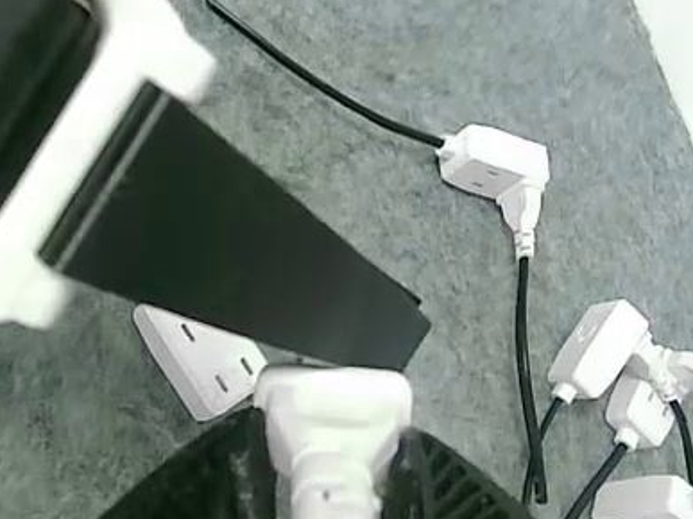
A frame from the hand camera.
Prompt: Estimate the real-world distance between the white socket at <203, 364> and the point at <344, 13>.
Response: 0.204 m

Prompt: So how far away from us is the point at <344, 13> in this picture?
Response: 0.411 m

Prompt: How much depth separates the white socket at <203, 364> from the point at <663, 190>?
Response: 0.202 m

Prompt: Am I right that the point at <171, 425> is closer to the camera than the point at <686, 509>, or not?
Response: yes

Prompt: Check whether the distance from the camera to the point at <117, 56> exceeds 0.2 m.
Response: no

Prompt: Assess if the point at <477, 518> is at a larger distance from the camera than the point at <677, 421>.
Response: no

